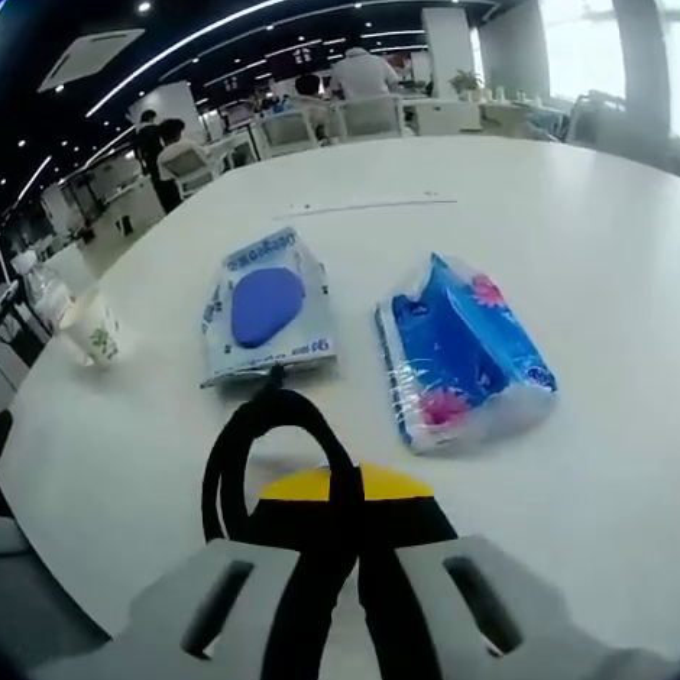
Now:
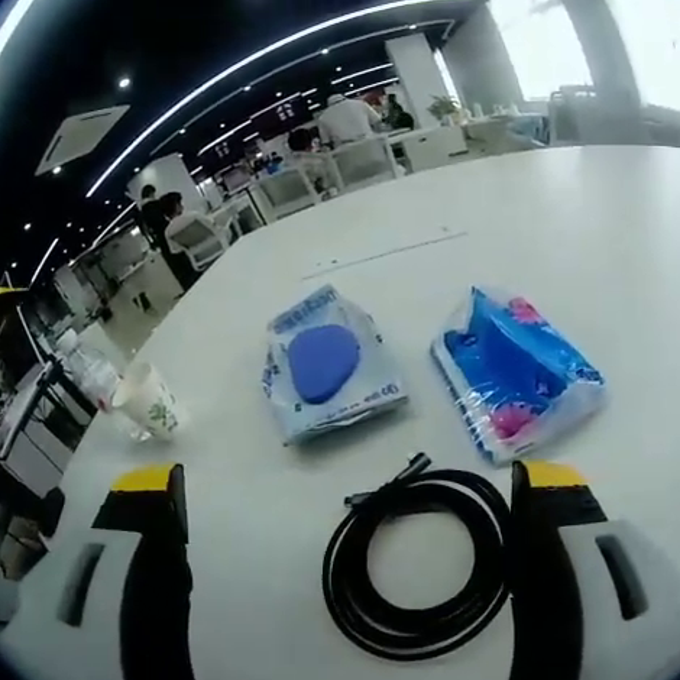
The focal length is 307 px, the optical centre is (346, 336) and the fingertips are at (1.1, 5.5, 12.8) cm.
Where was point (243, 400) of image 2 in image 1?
[184, 334]
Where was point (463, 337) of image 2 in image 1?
[413, 305]
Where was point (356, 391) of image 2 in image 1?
[288, 341]
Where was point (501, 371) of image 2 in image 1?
[445, 350]
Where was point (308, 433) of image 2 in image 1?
[229, 377]
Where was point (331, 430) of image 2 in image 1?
[253, 379]
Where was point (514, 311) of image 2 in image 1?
[475, 290]
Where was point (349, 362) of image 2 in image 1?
[290, 310]
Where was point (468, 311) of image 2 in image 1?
[423, 279]
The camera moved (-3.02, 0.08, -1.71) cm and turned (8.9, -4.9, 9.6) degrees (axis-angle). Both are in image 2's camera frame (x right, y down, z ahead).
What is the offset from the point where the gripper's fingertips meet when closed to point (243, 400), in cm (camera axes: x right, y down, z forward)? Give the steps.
In image 1: (184, 334)
Lens distortion: too large to triangulate
Depth ≈ 32.5 cm
Right of the camera ≈ -11.6 cm
Down from the camera ≈ 7.1 cm
Offset = (right, down, depth) - fingertips = (-11.6, 7.1, 32.5) - (1.1, 5.5, 12.8) = (-12.7, 1.6, 19.7) cm
Would the fingertips close on that exact spot? no
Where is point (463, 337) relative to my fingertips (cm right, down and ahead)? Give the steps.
In image 1: (413, 305)
Lens distortion: too large to triangulate
Depth ≈ 25.5 cm
Right of the camera ≈ 10.2 cm
Down from the camera ≈ 0.1 cm
Offset = (right, down, depth) - fingertips = (10.2, 0.1, 25.5) - (1.1, 5.5, 12.8) = (9.1, -5.4, 12.7) cm
Would the fingertips close on that exact spot? no
